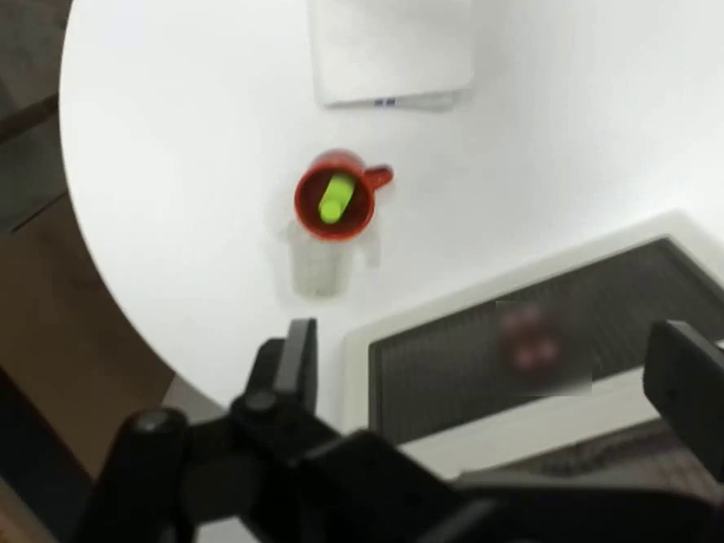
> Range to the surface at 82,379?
roughly 46.1 inches
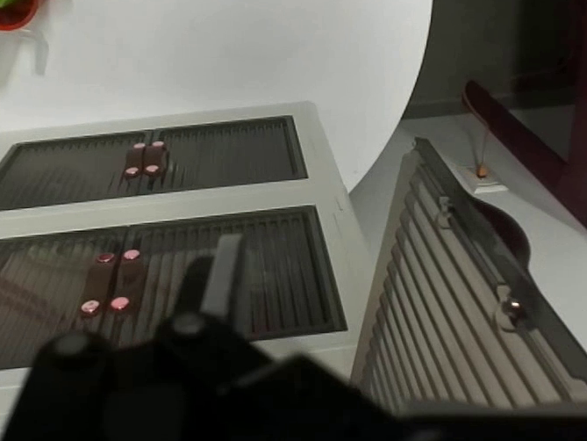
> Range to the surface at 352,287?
roughly 21.4 inches
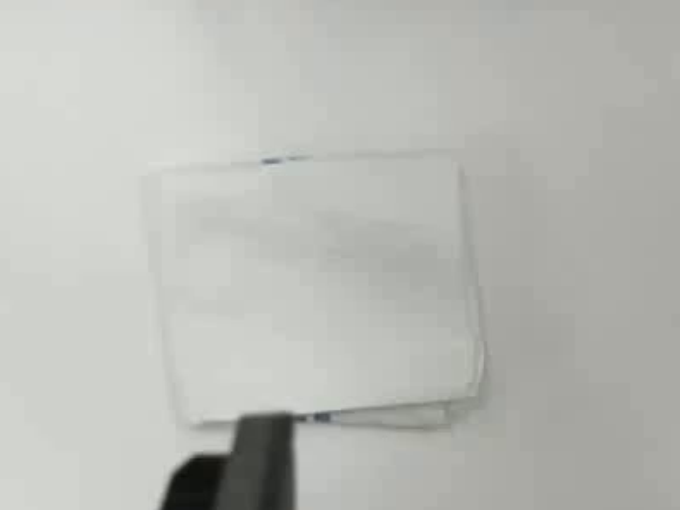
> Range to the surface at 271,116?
roughly 26.4 inches
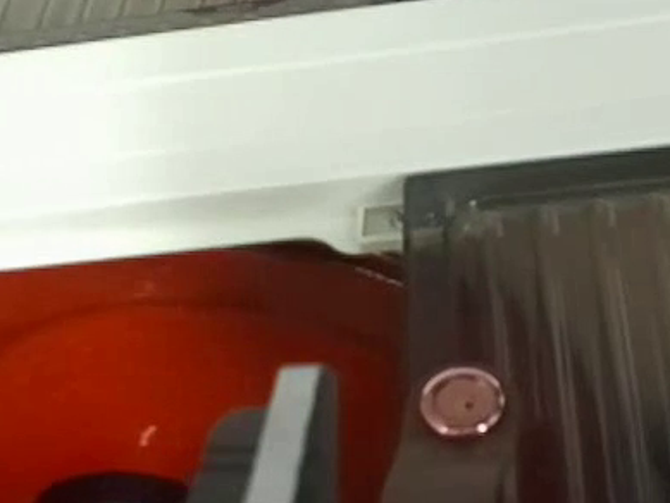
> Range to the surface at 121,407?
roughly 15.7 inches
